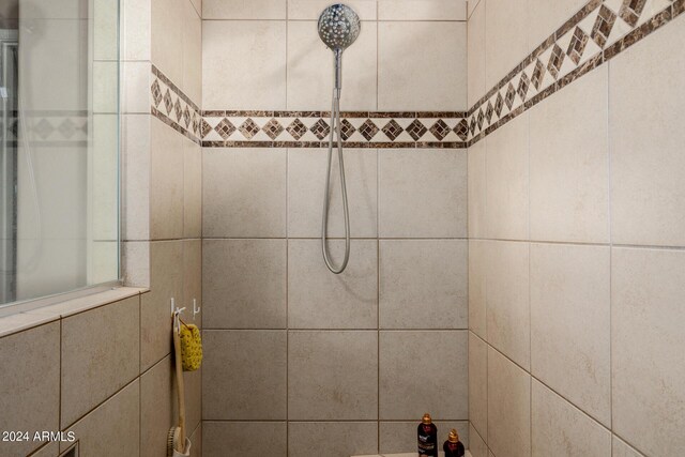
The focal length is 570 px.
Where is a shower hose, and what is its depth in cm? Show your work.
Pixel: (343, 191)
Edges: (334, 272), (338, 88)
Span in pixels = √((338 - 334)² + (272 - 88)²) = 184 px
True span ≈ 61.9 cm
Depth = focal length · true span / span in pixels = 570 · 61.9 / 184 = 191.8 cm
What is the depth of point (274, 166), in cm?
200.2
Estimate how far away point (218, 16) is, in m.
2.00
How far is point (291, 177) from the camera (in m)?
2.00
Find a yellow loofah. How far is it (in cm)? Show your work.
Pixel: (191, 347)
Edges: (189, 324), (192, 370)
Span in pixels = √((192 - 189)² + (370 - 324)²) = 46 px
True span ≈ 13.6 cm
Depth = focal length · true span / span in pixels = 570 · 13.6 / 46 = 168.5 cm
